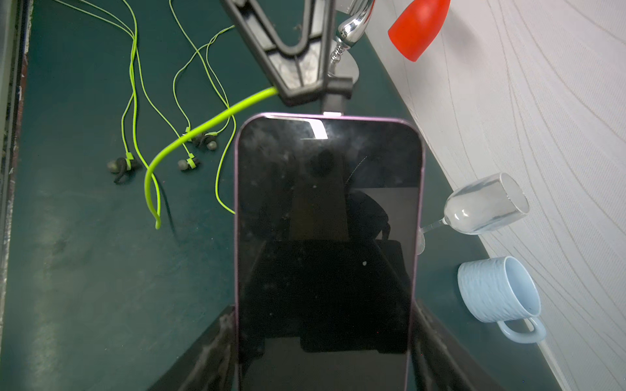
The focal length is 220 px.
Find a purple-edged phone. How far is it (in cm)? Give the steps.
Position in the image: (329, 181)
Edge pixels: (235, 252), (415, 252)
Size in pixels = 415 - 235 = 180 px
Real size ≈ 6.6 cm
Depth = focal length · real size / size in pixels = 220 · 6.6 / 180 = 8.1 cm
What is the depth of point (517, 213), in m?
0.280
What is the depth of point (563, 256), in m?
0.434
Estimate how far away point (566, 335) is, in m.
0.452
